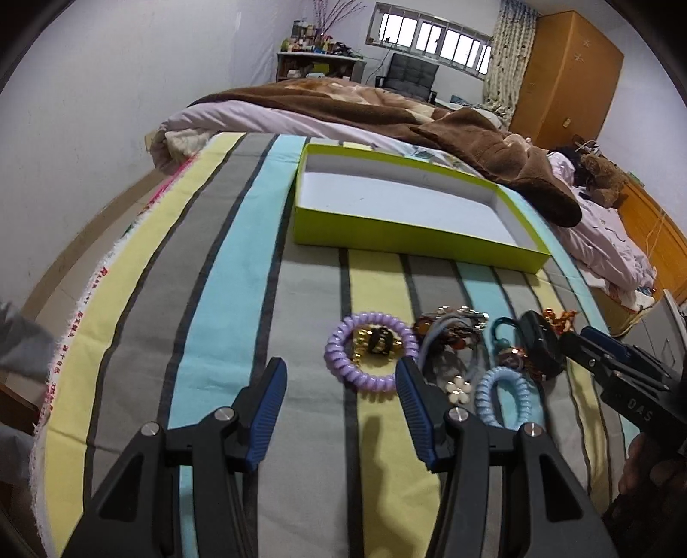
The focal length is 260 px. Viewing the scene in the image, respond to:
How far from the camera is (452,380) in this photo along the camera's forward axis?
154 mm

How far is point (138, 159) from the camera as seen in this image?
900 mm

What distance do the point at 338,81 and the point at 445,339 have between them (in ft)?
5.524

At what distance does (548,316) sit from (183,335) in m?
0.312

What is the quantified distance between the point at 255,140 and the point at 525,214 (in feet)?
1.500

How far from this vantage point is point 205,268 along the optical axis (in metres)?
0.176

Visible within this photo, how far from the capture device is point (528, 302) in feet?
0.712

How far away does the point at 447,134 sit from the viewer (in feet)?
1.946

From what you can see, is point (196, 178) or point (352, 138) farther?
point (352, 138)

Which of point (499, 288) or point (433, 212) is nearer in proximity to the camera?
point (499, 288)

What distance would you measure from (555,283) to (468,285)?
0.164m

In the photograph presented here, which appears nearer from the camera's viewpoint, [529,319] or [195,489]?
[195,489]

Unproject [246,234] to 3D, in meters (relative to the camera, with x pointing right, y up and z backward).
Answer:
(-0.077, 0.051, -0.206)

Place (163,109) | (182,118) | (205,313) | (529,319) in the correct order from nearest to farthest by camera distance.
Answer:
(205,313), (529,319), (182,118), (163,109)

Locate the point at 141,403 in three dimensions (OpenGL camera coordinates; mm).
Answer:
(-111, -61, -108)

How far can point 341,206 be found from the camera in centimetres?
25.0

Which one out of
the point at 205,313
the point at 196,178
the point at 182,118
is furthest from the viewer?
the point at 182,118

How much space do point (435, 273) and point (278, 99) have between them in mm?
668

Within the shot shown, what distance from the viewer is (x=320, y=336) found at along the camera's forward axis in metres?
0.160

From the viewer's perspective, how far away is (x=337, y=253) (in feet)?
0.688

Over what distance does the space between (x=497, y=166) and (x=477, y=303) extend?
1.894 ft

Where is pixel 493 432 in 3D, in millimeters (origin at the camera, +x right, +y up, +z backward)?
(51, -46, -68)

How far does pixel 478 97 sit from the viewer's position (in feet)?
5.792
